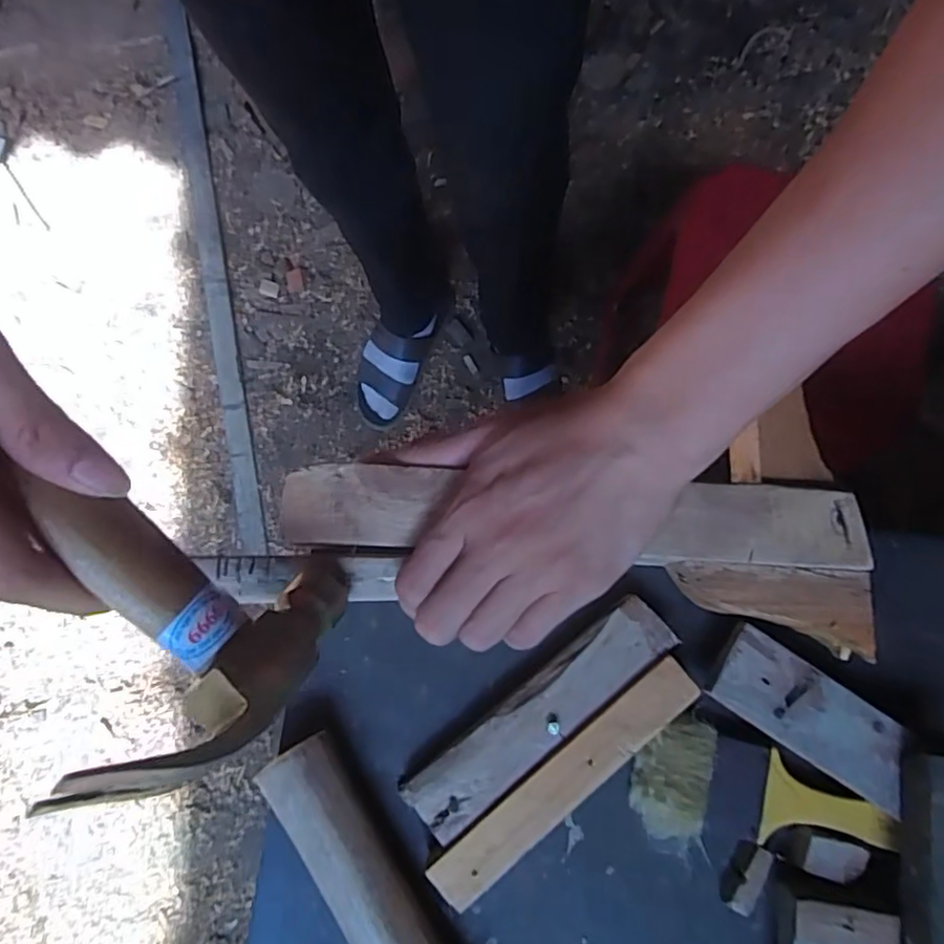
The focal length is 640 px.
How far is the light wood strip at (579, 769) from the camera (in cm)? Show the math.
Edges: (440, 894), (685, 672)
Actual size ≈ 15.3 cm
Apparent size = √((685 - 440)² + (894 - 672)²) = 331 px
Distance from the camera = focal length × actual size / apparent size = 640 × 15.3 / 331 = 29.6 cm
